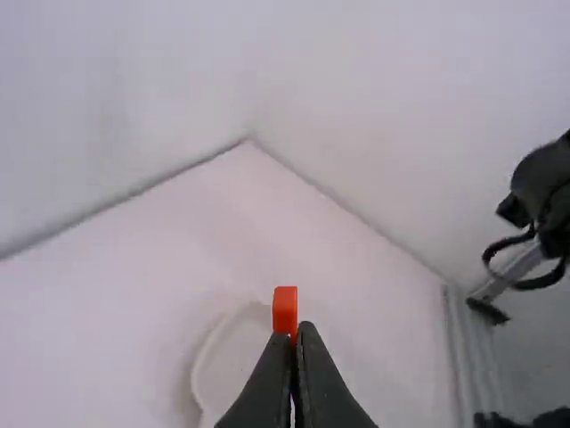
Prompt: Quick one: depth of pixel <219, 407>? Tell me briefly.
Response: The camera is separated from pixel <219, 407> by 40 centimetres.

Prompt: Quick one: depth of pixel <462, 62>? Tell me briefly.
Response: The camera is separated from pixel <462, 62> by 76 centimetres.

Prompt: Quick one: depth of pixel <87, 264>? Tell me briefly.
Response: The camera is separated from pixel <87, 264> by 46 centimetres.

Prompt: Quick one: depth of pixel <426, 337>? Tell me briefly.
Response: The camera is separated from pixel <426, 337> by 72 centimetres.

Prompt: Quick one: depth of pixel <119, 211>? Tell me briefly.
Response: The camera is separated from pixel <119, 211> by 55 centimetres.

